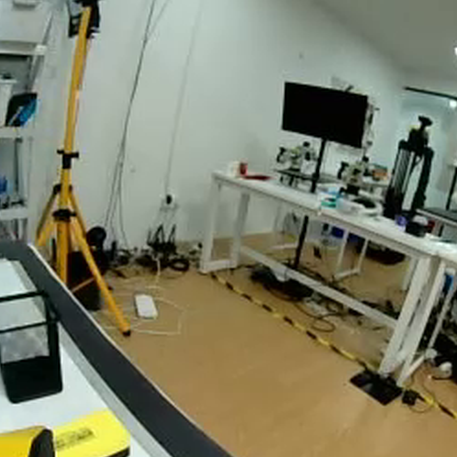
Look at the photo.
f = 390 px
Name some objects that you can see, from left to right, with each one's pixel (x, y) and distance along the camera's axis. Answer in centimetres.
- yellow tripod: [59, 217], 162.0 cm
- white power strip: [145, 307], 210.2 cm
- black monitor: [318, 112], 240.5 cm

